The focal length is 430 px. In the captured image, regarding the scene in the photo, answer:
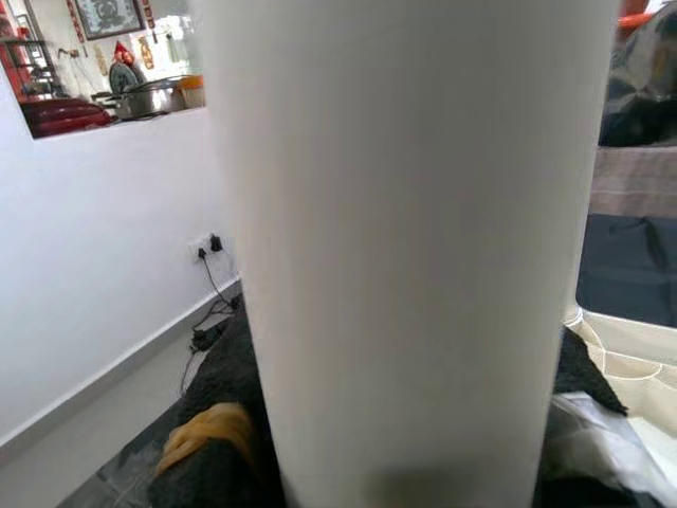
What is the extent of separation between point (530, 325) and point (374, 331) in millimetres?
22

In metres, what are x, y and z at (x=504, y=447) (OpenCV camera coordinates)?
(0.026, 0.031, 0.067)

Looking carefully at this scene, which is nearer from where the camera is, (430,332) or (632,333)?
(430,332)

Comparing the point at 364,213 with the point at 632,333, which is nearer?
the point at 364,213

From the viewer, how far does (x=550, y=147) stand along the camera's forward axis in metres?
0.053

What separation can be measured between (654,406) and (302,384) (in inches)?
15.02

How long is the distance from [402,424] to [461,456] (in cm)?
1.1

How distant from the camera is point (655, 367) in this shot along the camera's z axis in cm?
35.8

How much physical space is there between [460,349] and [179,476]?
45 millimetres

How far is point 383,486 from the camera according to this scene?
0.220 ft

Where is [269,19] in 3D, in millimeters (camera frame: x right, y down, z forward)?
(-8, -27, 50)

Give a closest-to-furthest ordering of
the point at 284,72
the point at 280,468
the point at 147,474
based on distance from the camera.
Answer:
the point at 284,72
the point at 280,468
the point at 147,474

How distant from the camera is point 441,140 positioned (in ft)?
0.166

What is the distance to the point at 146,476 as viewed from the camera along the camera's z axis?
1.059ft

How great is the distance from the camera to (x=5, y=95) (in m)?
1.085

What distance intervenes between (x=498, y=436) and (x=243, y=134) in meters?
0.059

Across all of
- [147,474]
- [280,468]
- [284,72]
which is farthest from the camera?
[147,474]

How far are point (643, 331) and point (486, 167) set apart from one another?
423 millimetres

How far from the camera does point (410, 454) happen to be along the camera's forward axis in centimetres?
6.5

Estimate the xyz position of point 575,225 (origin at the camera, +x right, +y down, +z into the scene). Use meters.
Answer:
(0.034, -0.004, 0.061)

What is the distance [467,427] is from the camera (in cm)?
6.4

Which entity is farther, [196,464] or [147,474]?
[147,474]

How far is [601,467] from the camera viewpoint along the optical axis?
6.7 cm
